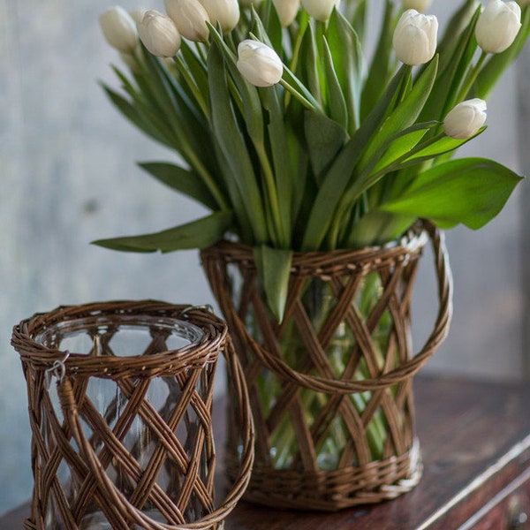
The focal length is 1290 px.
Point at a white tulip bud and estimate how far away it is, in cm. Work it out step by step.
Pixel: (415, 37)
Edges: (412, 65), (419, 13)
Size in pixels = sqrt((419 - 412)**2 + (65 - 13)**2) = 52 px
Physical size ~ 4.4 cm
Distance from the camera = focal length * physical size / size in pixels = 1290 * 4.4 / 52 = 109.2 cm
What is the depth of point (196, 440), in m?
1.10
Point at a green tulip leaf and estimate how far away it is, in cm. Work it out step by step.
Pixel: (234, 143)
Edges: (211, 46), (262, 240)
Size in pixels = sqrt((262 - 211)**2 + (240 - 46)**2) = 201 px
Physical size ~ 18.0 cm
Distance from the camera = focal length * physical size / size in pixels = 1290 * 18.0 / 201 = 115.5 cm
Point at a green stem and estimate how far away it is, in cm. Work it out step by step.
Pixel: (272, 196)
Edges: (261, 143), (283, 247)
Size in pixels = sqrt((283 - 261)**2 + (247 - 143)**2) = 106 px
Physical size ~ 9.8 cm
Distance from the camera = focal length * physical size / size in pixels = 1290 * 9.8 / 106 = 119.3 cm
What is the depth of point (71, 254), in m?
1.50
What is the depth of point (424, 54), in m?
1.07
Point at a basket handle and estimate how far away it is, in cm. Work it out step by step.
Pixel: (390, 374)
Edges: (286, 380), (450, 295)
Size in pixels = sqrt((450 - 286)**2 + (380 - 295)**2) = 185 px
Physical size ~ 17.6 cm
Distance from the camera = focal length * physical size / size in pixels = 1290 * 17.6 / 185 = 122.7 cm
